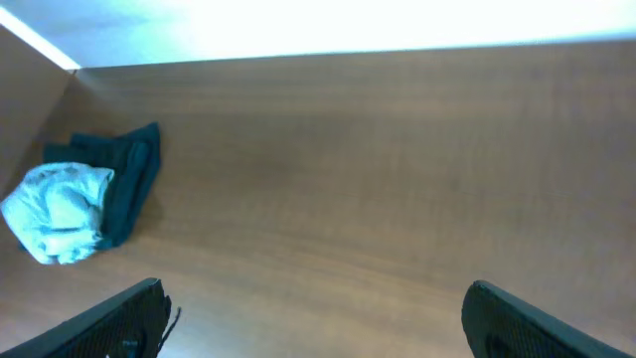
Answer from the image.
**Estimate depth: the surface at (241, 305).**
approx. 48 centimeters

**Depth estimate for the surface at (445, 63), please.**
approx. 55 centimeters

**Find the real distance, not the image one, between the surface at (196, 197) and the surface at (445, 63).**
approx. 51 centimeters

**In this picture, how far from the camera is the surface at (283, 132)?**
approx. 60 centimeters

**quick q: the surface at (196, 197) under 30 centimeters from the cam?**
no

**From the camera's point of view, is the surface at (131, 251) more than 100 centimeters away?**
no

